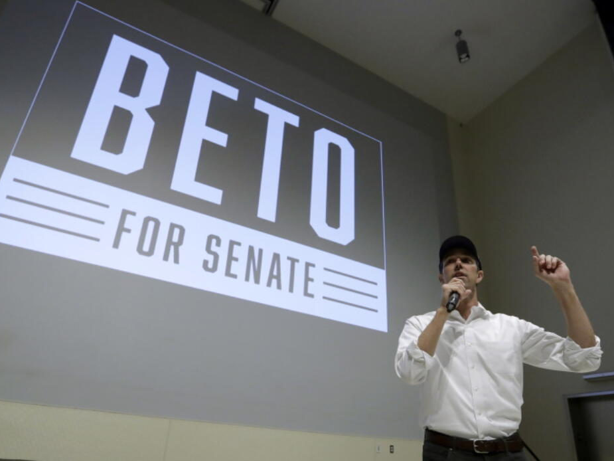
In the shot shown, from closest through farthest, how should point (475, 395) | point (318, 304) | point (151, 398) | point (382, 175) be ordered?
point (475, 395)
point (151, 398)
point (318, 304)
point (382, 175)

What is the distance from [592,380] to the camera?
10.4 ft

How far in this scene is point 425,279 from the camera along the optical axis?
3536 millimetres

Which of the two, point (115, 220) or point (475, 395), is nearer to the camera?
point (475, 395)

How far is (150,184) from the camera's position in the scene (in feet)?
8.71

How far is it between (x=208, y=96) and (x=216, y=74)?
9.5 inches

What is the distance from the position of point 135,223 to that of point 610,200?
133 inches

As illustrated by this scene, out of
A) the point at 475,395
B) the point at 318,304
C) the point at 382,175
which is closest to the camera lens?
the point at 475,395

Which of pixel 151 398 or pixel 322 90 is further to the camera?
pixel 322 90

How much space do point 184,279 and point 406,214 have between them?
6.47 feet

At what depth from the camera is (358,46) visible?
4352mm

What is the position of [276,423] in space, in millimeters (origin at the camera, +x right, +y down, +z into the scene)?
(-164, 1051, 2526)

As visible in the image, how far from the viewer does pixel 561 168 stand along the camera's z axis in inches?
153

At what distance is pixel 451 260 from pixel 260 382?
1513mm

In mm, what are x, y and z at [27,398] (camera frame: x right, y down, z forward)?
(-1192, 718, 2055)

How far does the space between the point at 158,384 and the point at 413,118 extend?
11.3 feet

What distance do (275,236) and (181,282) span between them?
0.66m

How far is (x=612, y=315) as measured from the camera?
3155 mm

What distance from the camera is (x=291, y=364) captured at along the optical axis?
269 centimetres

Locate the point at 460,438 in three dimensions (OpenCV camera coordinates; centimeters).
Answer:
(42, 57, 123)

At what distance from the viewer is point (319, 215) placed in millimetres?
3191

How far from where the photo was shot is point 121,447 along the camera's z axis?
7.04 feet

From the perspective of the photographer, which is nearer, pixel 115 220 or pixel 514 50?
pixel 115 220
